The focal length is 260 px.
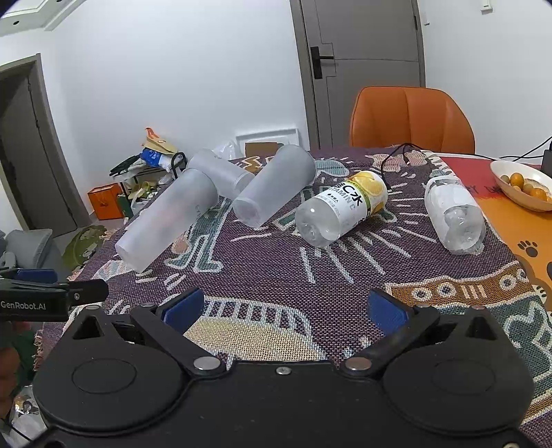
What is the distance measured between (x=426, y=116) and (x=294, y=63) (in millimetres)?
1083

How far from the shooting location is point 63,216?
2.064 m

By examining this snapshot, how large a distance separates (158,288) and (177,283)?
2.8cm

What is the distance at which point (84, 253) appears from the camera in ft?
5.712

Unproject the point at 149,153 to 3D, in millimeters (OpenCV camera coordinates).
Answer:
(-1009, -576, 1710)

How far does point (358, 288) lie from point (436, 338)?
0.184 metres

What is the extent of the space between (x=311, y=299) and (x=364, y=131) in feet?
2.165

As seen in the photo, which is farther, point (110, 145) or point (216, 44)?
point (110, 145)

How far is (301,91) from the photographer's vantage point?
5.078 ft

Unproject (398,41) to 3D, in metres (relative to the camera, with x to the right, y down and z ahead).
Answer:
(0.762, -1.239, 1.235)

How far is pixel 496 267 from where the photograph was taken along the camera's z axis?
0.220m

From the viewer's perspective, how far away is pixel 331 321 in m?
0.228

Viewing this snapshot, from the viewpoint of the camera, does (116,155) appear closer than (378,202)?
No

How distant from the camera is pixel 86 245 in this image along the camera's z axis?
185.0 cm

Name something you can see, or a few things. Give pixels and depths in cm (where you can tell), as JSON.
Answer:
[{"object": "grey door", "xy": [366, 62], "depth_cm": 136.4}, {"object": "orange chair", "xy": [411, 117], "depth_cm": 75.9}, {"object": "clear water bottle", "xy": [452, 214]}, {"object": "orange mat", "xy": [511, 224]}]

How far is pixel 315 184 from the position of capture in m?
0.463

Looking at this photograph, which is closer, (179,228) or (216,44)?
(179,228)

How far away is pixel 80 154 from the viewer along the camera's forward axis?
6.284 ft
